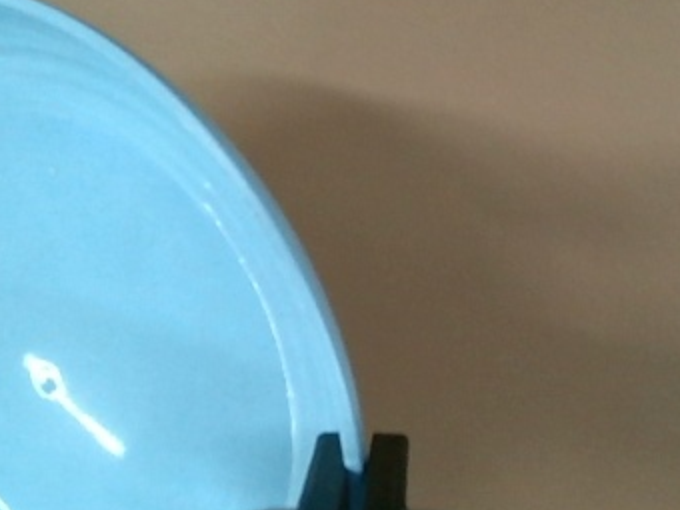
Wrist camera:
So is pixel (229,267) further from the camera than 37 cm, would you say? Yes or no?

No.

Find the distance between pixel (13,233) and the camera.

~18.0 cm.

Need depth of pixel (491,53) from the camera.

~28.1 cm.

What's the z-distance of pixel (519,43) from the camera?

~27.8 cm.

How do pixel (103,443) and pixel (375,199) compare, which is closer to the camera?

Pixel (103,443).

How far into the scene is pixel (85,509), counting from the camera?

~19.3 cm.

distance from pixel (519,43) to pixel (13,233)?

~18.5 cm.

